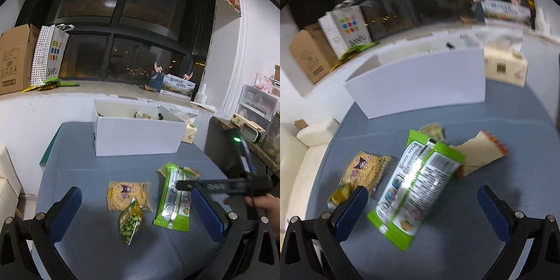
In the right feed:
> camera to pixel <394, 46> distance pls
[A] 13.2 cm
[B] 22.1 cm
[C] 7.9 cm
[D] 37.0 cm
D
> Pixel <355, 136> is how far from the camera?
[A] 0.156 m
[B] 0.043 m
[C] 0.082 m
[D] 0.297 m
D
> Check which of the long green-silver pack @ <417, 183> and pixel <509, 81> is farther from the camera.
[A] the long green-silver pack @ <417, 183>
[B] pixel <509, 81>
B
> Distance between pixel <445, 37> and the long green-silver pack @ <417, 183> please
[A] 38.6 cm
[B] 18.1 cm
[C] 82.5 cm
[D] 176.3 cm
A
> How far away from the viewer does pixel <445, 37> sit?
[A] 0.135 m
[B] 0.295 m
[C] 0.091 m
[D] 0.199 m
B
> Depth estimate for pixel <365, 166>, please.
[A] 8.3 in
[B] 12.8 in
A
